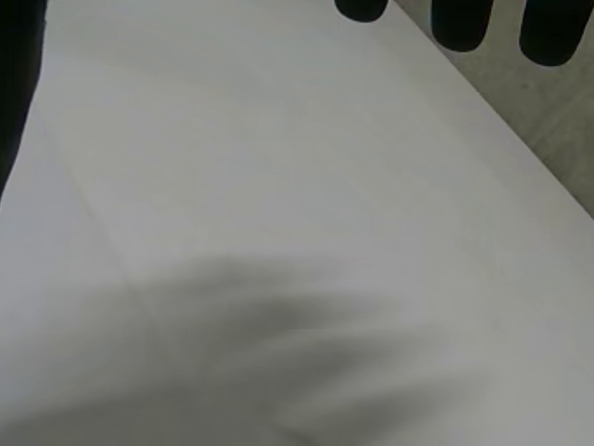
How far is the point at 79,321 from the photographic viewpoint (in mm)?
191

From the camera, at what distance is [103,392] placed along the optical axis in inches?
6.99

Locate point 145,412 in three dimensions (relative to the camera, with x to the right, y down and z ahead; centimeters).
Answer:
(-4.0, 5.0, 18.0)

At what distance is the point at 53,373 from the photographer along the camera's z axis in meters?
0.173

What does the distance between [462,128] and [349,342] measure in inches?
14.21

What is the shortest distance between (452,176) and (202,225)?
0.249 m

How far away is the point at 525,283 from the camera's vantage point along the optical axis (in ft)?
1.321

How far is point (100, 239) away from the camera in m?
0.221

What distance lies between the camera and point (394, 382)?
25.2 centimetres

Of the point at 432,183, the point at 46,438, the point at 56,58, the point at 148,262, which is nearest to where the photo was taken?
the point at 46,438

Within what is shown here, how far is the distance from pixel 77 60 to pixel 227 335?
143 millimetres

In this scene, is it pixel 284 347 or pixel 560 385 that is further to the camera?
pixel 560 385

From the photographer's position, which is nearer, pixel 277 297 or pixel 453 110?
pixel 277 297

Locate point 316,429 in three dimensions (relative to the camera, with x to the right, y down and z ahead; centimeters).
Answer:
(0.6, 6.5, 21.1)

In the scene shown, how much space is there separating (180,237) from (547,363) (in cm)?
20.5

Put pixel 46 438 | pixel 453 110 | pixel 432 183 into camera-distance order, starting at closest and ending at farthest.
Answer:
1. pixel 46 438
2. pixel 432 183
3. pixel 453 110

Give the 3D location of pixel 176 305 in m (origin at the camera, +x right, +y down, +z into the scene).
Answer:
(-0.038, 0.026, 0.218)

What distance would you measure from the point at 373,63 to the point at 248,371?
378mm

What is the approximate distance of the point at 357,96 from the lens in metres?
0.459

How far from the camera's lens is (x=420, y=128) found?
496 mm

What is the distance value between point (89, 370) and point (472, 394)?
0.536 feet

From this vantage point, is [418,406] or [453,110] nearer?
[418,406]

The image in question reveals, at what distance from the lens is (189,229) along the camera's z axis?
251 millimetres
